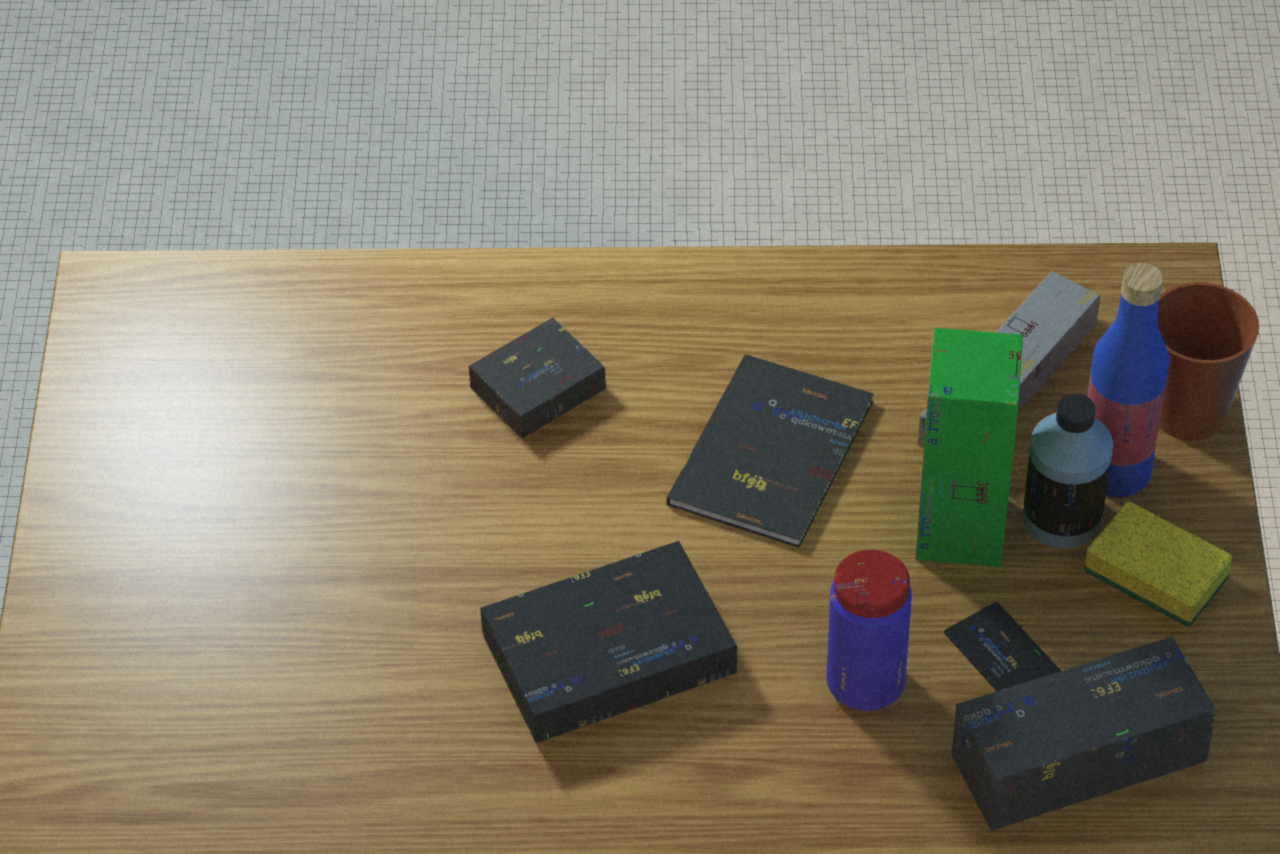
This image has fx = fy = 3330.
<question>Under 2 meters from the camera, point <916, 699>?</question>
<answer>nope</answer>
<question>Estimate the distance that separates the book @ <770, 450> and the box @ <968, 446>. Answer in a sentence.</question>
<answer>It's about 0.23 meters.</answer>
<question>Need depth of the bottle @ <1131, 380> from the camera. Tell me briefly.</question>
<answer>Somewhere near 2.61 meters.</answer>
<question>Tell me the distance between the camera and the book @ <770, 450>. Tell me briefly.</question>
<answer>About 2.75 meters from the camera.</answer>
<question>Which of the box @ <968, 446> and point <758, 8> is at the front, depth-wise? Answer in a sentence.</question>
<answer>The box @ <968, 446> is the nearer one.</answer>
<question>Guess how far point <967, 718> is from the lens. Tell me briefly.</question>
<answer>Around 2.50 meters.</answer>
